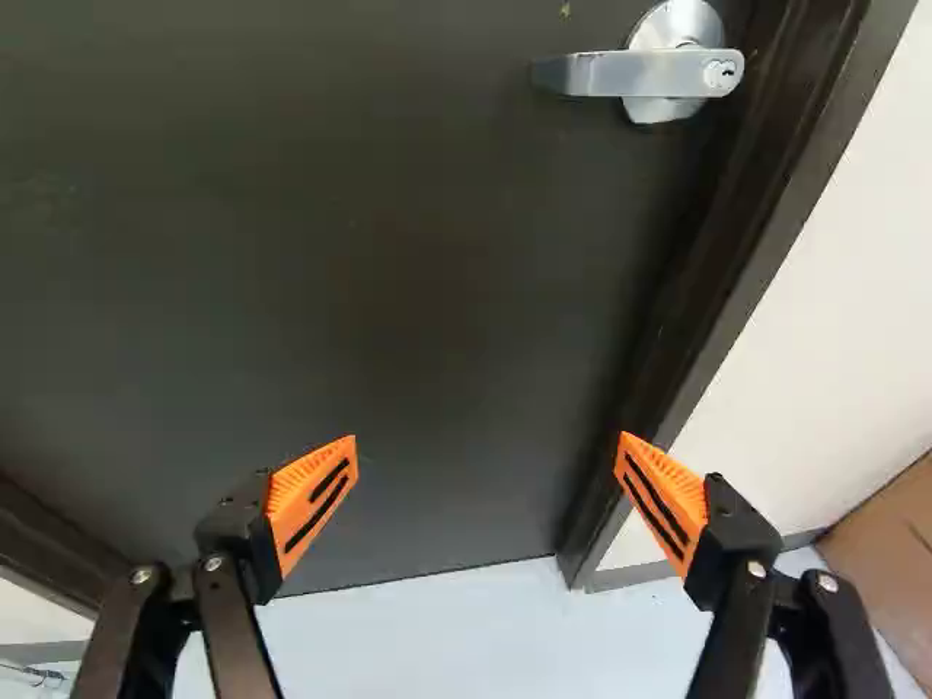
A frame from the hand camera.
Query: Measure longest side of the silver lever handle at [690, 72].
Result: 0.144 meters
